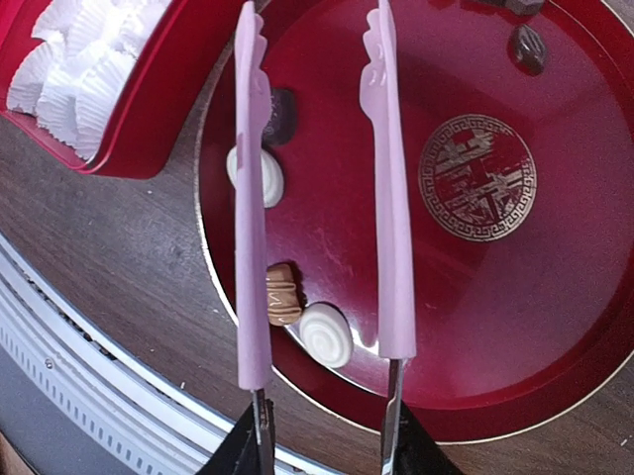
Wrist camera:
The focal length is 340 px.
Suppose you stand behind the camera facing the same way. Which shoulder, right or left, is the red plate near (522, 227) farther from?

left

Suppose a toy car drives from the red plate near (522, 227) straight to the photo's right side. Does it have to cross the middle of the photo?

no

